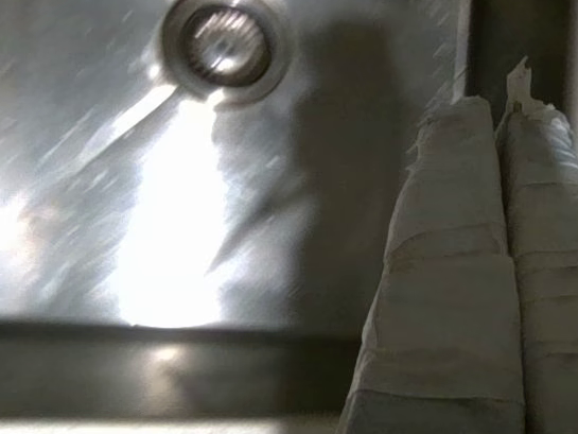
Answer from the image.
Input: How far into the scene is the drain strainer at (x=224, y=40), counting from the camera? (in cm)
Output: Around 65.3cm.
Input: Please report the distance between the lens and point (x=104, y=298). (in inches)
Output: 25.3in.
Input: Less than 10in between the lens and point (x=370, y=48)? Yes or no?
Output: no
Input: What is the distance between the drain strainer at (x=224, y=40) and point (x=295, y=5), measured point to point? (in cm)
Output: Roughly 7.6cm in a straight line.
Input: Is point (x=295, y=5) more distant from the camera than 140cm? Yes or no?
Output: no
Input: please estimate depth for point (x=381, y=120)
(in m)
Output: I'd say 0.652m.
